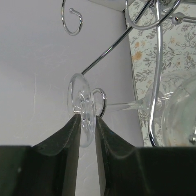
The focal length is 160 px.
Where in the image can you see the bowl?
(190, 110)

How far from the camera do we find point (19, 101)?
38.2cm

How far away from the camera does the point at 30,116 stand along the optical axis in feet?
1.285

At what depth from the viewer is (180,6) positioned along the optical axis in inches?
16.78

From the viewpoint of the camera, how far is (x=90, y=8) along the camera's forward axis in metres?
0.538

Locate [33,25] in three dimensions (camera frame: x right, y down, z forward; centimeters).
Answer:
(-17.6, -19.8, 42.4)

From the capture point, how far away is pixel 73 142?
0.086 metres

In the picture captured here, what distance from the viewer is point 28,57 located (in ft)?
1.336

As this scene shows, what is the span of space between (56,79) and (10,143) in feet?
0.654

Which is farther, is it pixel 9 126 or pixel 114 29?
pixel 114 29

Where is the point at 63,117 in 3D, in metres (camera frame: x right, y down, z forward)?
(-0.095, 0.055, 0.439)

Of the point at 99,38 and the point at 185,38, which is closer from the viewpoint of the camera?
the point at 185,38

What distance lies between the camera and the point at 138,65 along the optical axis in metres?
0.543

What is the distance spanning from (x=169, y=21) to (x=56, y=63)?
0.334m

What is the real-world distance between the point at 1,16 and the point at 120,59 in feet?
1.264

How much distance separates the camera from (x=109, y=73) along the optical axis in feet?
1.800

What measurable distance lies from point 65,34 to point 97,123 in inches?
16.73

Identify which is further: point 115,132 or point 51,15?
point 115,132
